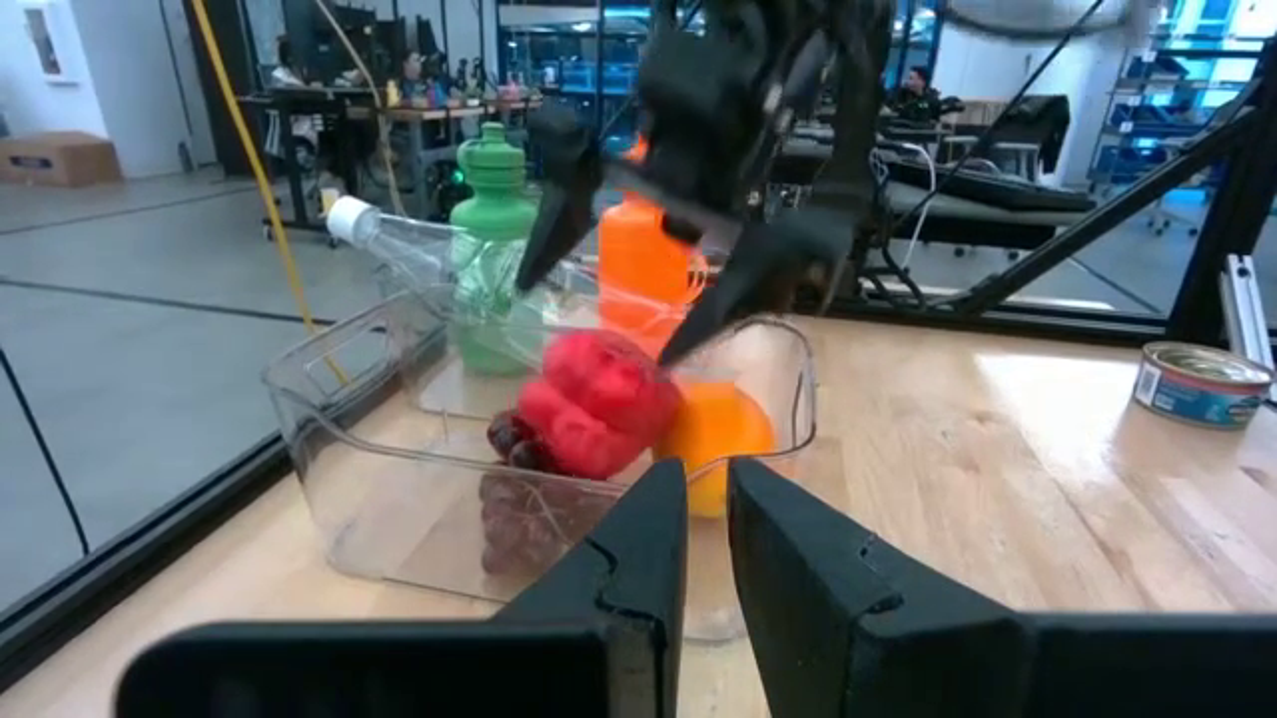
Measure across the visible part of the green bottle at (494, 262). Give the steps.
Actual size ≈ 20.0 cm
Edge pixels: (489, 122), (498, 373)
Apparent size = √((498 - 489)² + (373 - 122)²) = 251 px
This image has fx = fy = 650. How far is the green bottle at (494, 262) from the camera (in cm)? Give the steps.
Distance = focal length × actual size / apparent size = 650 × 20.0 / 251 = 51.8 cm
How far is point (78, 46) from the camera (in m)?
4.845
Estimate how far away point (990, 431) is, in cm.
50.6
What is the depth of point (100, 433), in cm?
209.2
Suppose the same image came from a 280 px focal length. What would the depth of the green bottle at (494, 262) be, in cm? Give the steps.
Distance = focal length × actual size / apparent size = 280 × 20.0 / 251 = 22.3 cm
